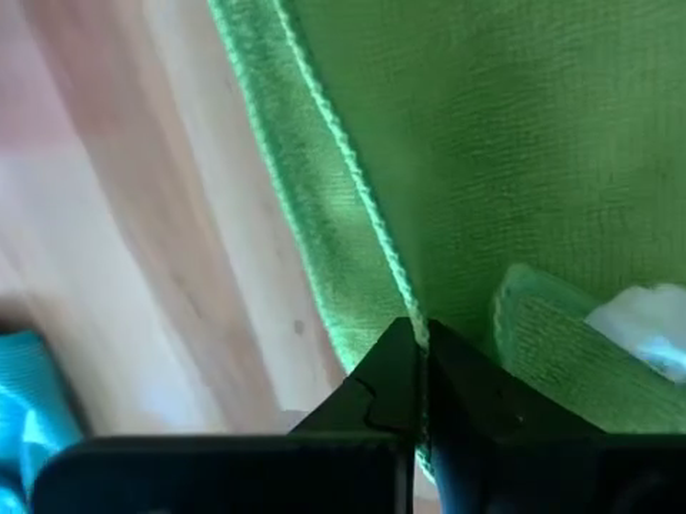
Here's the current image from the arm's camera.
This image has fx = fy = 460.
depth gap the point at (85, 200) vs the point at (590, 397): 6.0 cm
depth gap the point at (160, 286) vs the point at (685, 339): 7.7 cm
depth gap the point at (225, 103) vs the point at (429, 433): 4.0 cm
